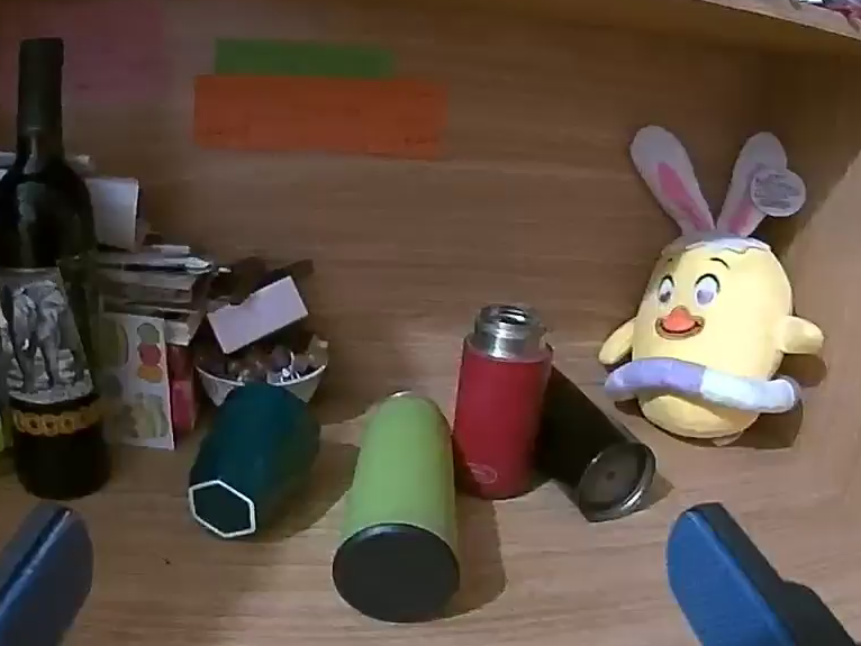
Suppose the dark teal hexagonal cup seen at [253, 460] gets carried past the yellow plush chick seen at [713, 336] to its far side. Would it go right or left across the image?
right

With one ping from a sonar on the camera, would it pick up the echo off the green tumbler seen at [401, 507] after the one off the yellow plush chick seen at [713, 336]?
no

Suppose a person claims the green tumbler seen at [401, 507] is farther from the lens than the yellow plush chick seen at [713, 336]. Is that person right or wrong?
wrong

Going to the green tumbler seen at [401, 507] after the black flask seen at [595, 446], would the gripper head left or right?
left

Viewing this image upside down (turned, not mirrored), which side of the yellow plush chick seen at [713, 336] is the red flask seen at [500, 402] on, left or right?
right

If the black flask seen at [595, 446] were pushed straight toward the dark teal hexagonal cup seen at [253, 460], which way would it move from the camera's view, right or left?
left

